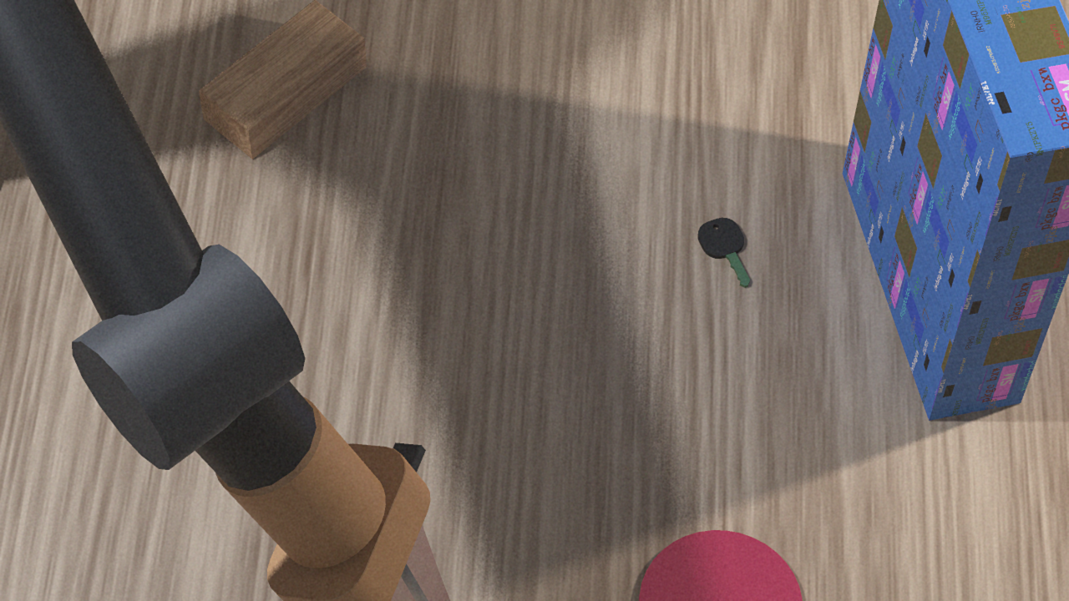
Q1. Find out if point (752, 568) is farther than 2 m from the camera
Return a boolean.
A1. false

Q2. From where this photo was taken, how far away is the key at (724, 244) (metres)?
A2. 1.6

Q3. Range to point (400, 128) (metres)?
A3. 1.6

Q4. Which is closest to the camera between point (283, 520) and the block at (283, 78)?
A4. point (283, 520)

Q5. Please tell me the depth of point (350, 324) as seen from the camera. In metres, please.
A5. 1.6

Q6. need distance point (400, 128) to the key at (724, 244)
In metres, please.
A6. 0.2

